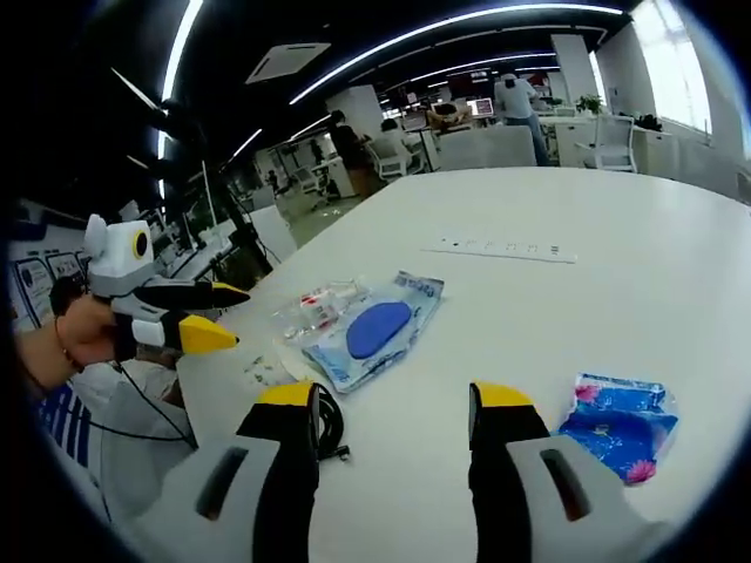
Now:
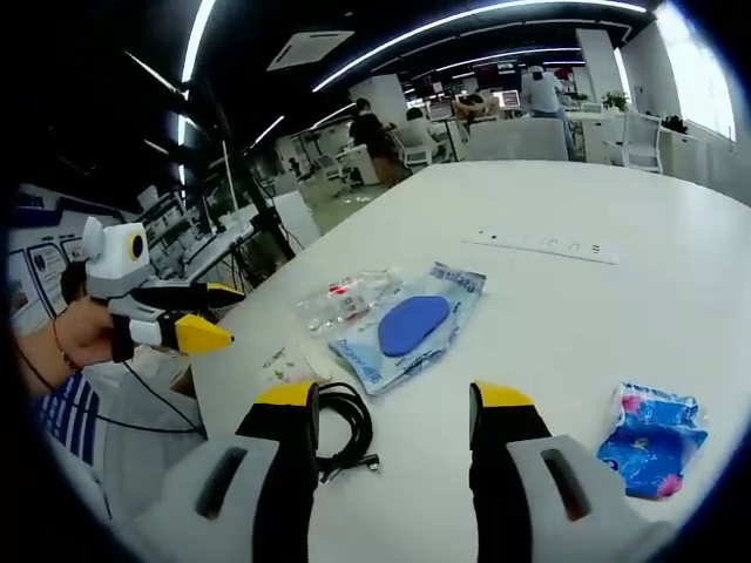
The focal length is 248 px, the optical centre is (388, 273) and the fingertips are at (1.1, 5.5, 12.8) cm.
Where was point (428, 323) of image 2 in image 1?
[391, 327]
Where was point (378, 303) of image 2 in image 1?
[346, 311]
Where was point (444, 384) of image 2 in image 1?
[406, 381]
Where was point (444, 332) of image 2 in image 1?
[405, 334]
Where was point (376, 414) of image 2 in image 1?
[345, 410]
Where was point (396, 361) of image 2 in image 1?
[361, 362]
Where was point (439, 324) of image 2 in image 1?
[401, 327]
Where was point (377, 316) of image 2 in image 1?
[345, 322]
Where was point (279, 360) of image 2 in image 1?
[258, 365]
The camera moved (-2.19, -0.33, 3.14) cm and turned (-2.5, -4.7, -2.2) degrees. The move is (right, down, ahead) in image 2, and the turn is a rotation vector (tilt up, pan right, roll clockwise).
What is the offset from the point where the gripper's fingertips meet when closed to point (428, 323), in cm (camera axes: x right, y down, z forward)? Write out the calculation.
Same point in image 1: (391, 327)
Lens distortion: small
With the camera's turn undone = (391, 327) rotated by (2.5, 4.7, 2.2) degrees = (409, 316)
Parallax in x = 409 - 428 = -19 px
Pixels from centre = 409 - 388 = 21 px
Depth = (focal length × move right - pixels from centre × move ahead) / parallax = (248 × (-2.19) - 21 × 3.14) / (-19) = (-543.12 - 65.94) / (-19) = -609.06 / (-19) = 32.1 cm
Right of the camera = (x - centre x) × depth / focal length = (428 - 388) × 32.1 / 248 = 5.2 cm
Down from the camera = (y - centre y) × depth / focal length = (323 - 273) × 32.1 / 248 = 6.5 cm
Offset = (right, down, depth) - fingertips = (5.2, 6.5, 32.1) - (1.1, 5.5, 12.8) = (4.1, 1.0, 19.3) cm
Between the fingers? no
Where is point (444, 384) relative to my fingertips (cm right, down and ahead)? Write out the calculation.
Same point in image 1: (406, 381)
Lens distortion: too large to triangulate
Depth by eye ≈ 24.5 cm
Right of the camera ≈ 6.0 cm
Down from the camera ≈ 12.0 cm
Offset = (right, down, depth) - fingertips = (6.0, 12.0, 24.5) - (1.1, 5.5, 12.8) = (4.9, 6.5, 11.7) cm
Between the fingers? no
